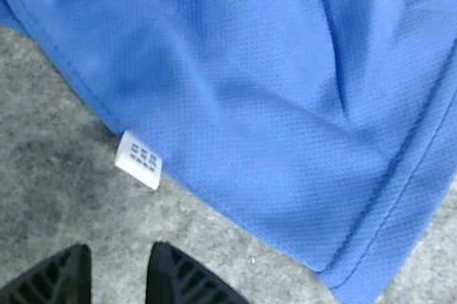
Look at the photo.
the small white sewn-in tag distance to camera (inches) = 6.7
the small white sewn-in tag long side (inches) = 0.6
